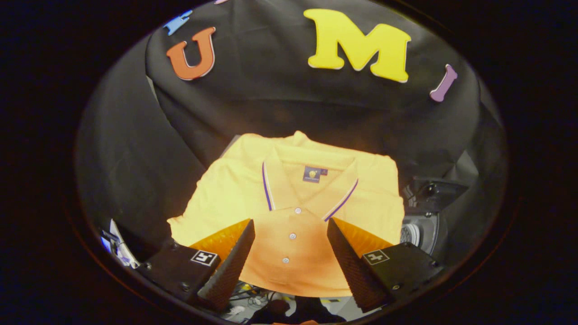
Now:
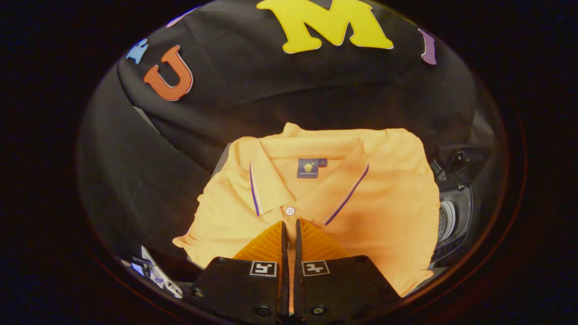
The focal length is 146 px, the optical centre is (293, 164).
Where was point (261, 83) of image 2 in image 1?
[274, 86]
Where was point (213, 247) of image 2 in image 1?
[209, 226]
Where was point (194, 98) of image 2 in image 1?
[207, 83]
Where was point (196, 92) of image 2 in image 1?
[211, 78]
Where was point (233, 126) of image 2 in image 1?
[235, 118]
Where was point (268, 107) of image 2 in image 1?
[272, 109]
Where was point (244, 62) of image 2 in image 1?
[268, 63]
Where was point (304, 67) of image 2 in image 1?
[318, 81]
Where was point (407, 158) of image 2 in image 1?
[385, 181]
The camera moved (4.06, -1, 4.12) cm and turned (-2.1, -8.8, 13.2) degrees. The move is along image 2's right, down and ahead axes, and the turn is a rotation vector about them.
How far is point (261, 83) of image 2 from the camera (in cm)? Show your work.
Match in image 1: (274, 86)
Lens distortion: too large to triangulate
Estimated depth ~ 45.8 cm
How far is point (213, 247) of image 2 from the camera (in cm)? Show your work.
Match in image 1: (209, 226)
Lens distortion: too large to triangulate
Estimated depth ~ 14.3 cm
